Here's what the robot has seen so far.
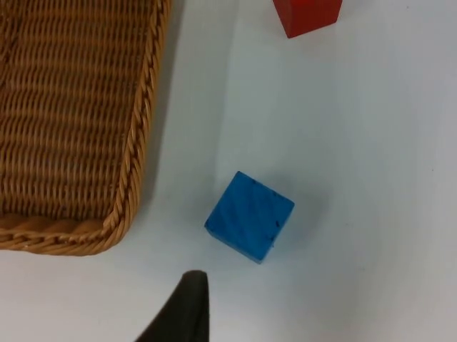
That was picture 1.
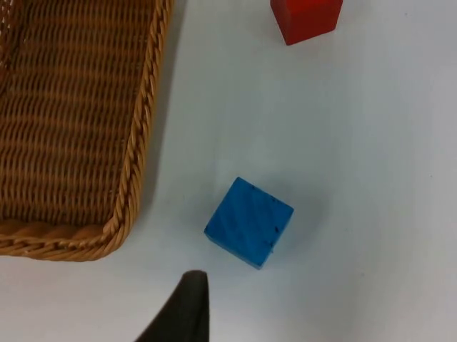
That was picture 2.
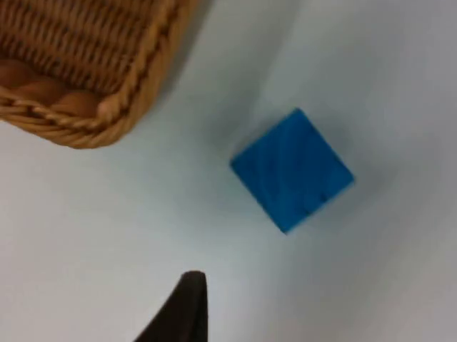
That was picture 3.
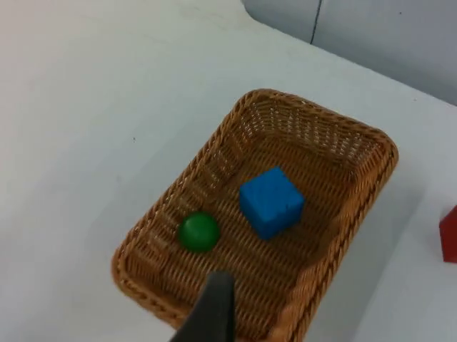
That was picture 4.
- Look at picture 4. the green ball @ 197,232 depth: 45.2cm.
